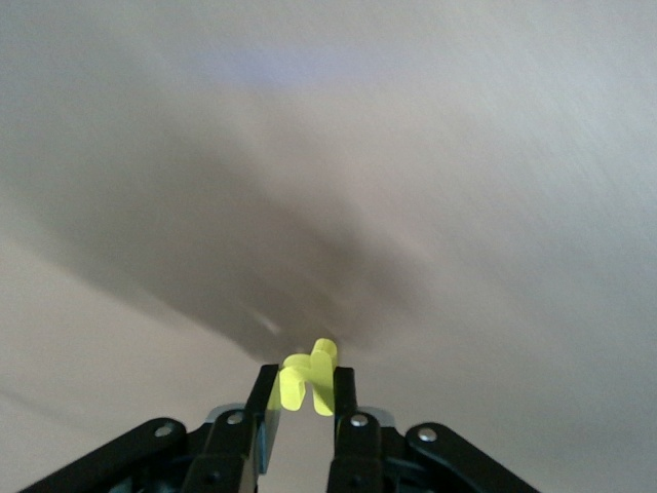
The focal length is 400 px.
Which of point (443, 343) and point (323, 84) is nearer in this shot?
point (323, 84)

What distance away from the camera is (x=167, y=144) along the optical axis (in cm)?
13.3

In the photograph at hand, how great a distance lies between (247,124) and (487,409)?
0.15 meters

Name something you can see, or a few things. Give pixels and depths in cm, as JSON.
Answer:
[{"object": "small yellow foam letter", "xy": [308, 376], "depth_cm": 15.4}]

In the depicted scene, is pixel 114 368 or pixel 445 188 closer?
pixel 445 188

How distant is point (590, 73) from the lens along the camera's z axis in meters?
0.11

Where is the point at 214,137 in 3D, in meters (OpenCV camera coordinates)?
(-0.038, -0.037, 0.129)

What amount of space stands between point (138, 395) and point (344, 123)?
17.3cm

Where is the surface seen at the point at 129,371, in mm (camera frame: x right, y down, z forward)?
(-99, 59, 194)

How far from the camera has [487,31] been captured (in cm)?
10.4

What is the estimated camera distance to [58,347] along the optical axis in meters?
0.19

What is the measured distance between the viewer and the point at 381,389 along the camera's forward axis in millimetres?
175

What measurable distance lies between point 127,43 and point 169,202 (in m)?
0.05

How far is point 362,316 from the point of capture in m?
0.16

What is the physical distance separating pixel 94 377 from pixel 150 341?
47 millimetres

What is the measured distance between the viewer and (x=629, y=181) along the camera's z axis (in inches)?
4.63

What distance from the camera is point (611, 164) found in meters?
0.12

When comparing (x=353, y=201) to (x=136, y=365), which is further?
(x=136, y=365)
